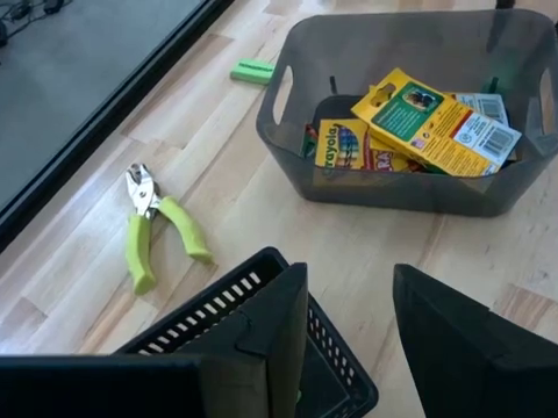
### How much farther than pixel (356,231) is pixel (204,180) from the camera?
6.7 cm.

### How much farther than pixel (545,223) is pixel (213,221) from the camera?
7.8 cm.

### How much farther than pixel (403,215) is pixel (342,94) from the camera?
7.3 cm.

### does pixel (428,77) sit further than 20 cm away from the lens
Yes.

### How far from pixel (545,223) is pixel (342,94)?
21.0 cm.

